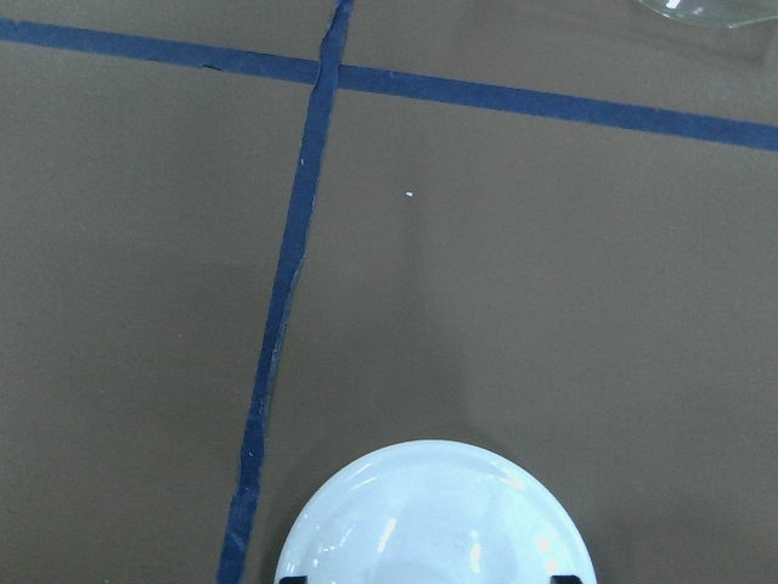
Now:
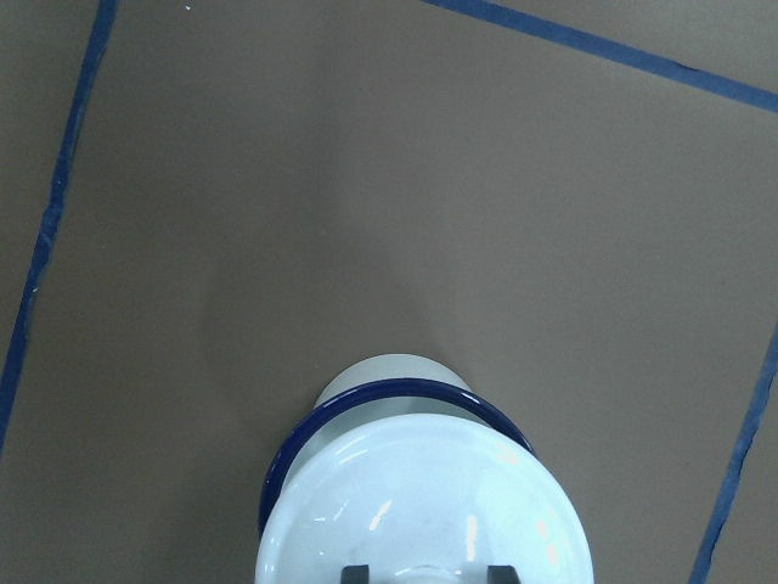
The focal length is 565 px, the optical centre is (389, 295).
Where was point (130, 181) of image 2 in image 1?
[353, 443]
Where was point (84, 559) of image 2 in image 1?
out of view
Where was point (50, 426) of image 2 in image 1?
out of view
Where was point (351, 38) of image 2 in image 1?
[640, 206]
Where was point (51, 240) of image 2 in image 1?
[244, 541]
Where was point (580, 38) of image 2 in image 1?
out of view
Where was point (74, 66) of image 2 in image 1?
[263, 289]
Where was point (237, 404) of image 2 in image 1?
out of view
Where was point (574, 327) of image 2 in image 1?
out of view
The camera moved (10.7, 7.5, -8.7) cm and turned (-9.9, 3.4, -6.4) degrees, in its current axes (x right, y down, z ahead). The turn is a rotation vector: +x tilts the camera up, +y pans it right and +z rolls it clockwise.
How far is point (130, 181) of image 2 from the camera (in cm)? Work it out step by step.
In image 1: (353, 443)
Lens distortion: small
Corrected for the turn = (353, 443) rotated by (9.9, -3.4, 6.4) degrees = (310, 336)
Disparity in x = 310 − 130 = 180 px
Pixels from centre = 310 − 389 = -79 px
Depth = (focal length × move right − pixels from centre × move ahead) ÷ disparity = (565 × 10.7 − (-79) × (-8.7)) ÷ 180 = (6045.5 − 687.3) ÷ 180 = 5358.2 ÷ 180 = 29.8 cm
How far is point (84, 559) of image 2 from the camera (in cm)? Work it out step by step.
In image 1: out of view, so can't triangulate
Depth by eye ≈ 30.7 cm
